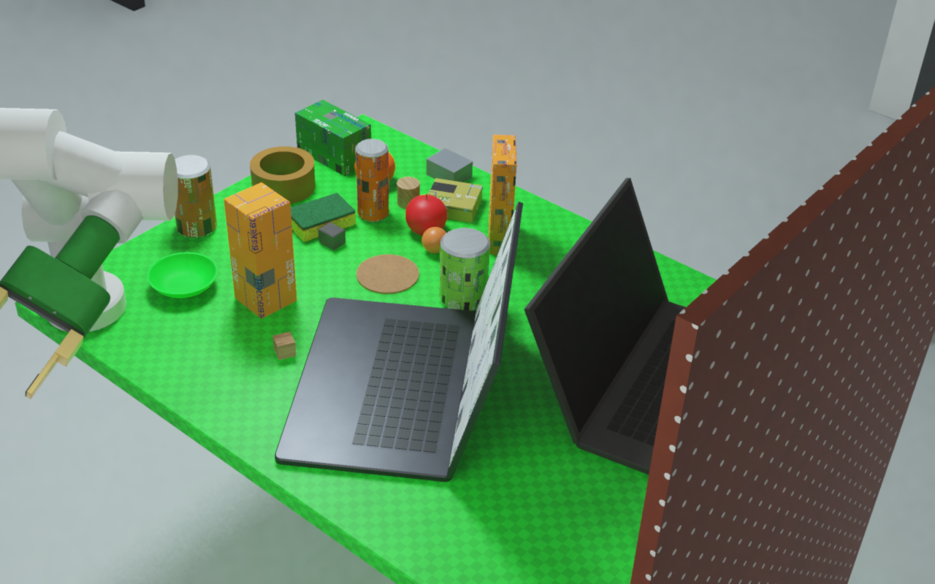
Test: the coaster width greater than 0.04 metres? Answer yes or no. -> Yes.
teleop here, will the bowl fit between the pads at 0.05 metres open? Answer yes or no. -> No.
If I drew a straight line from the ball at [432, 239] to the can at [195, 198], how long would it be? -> Estimated: 0.38 metres.
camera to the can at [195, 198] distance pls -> It's about 1.96 metres away.
